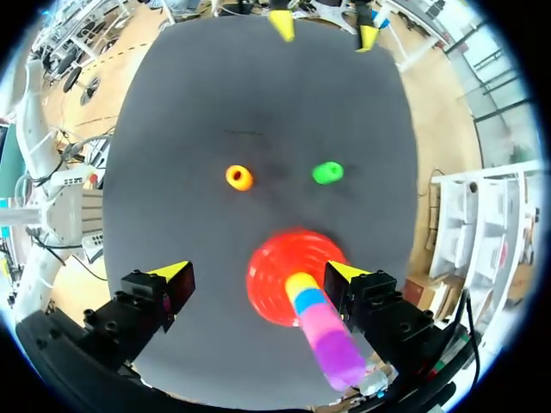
From the camera's view, does the orange cylinder @ [238, 175] sit to the right or to the left of the green cylinder @ [328, 172]?
=> left
With fingers that open to 0.067 m, is the green cylinder @ [328, 172] narrow enough for the gripper to close around it? True or false?
=> true
